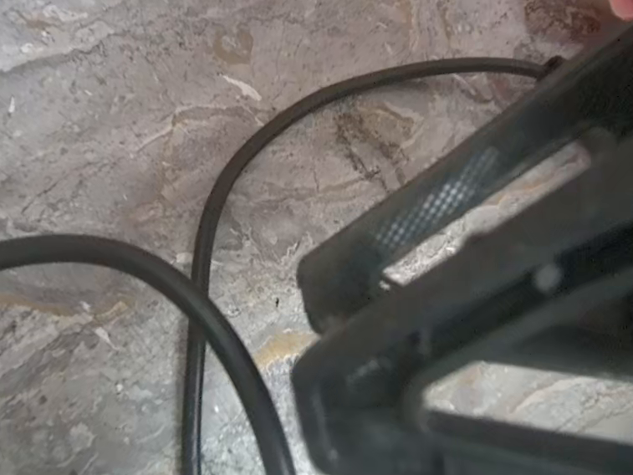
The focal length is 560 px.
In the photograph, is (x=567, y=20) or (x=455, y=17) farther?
(x=567, y=20)

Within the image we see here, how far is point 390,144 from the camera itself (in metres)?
0.196

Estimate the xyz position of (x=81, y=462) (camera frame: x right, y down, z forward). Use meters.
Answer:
(-0.057, 0.052, 0.134)

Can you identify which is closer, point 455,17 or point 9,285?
point 9,285

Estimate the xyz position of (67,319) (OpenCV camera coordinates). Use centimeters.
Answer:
(-6.3, 1.9, 13.9)

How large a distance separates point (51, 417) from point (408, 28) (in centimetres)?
16.9

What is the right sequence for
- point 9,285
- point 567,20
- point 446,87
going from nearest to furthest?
point 9,285 → point 446,87 → point 567,20

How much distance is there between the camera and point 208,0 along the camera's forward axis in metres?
0.176

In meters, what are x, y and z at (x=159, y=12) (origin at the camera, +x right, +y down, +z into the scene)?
(-0.047, -0.062, 0.168)

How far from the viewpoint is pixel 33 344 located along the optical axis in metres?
0.134

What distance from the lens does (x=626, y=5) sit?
0.741 feet

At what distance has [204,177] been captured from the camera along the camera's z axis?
16.3cm

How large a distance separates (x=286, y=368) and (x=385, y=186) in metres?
0.068

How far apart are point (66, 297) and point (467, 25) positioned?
17.6cm

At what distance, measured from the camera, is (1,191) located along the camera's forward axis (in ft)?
0.453

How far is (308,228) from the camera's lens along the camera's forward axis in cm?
17.5

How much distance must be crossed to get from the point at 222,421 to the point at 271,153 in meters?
0.076

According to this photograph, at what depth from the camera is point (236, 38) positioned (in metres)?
0.178

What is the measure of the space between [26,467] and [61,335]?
0.029 metres

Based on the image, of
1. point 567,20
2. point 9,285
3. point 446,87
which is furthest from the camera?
point 567,20

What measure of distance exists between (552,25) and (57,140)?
208mm

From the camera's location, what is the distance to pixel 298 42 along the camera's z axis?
0.188 m
